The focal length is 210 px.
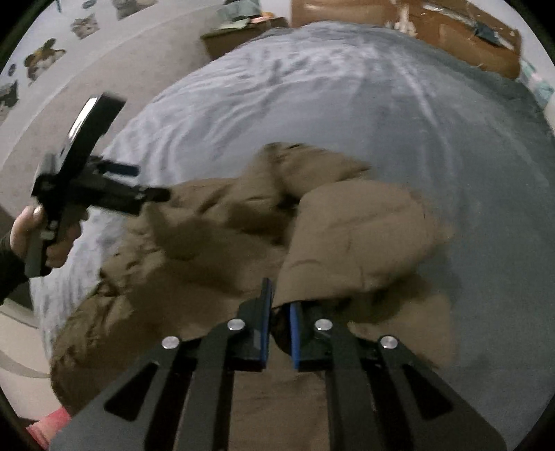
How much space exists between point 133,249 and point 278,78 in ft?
2.127

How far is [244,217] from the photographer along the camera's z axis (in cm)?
25.1

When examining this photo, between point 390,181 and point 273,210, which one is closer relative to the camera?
point 273,210

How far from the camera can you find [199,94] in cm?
58.9

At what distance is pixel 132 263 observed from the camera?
9.41 inches

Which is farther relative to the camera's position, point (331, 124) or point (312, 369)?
point (331, 124)

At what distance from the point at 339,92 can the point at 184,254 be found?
55.3 cm

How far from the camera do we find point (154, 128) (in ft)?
1.740

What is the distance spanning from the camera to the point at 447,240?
254mm

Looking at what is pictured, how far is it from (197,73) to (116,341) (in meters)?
1.023

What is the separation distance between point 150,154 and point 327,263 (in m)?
0.548

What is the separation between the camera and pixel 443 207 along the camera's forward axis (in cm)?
28.7

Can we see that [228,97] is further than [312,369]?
Yes

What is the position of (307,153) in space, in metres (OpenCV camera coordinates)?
(0.040, -0.107, 0.284)

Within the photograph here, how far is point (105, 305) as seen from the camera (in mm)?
212

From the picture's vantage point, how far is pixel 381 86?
49.2 cm

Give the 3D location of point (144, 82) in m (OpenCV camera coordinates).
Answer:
(-1.145, -1.260, 1.230)
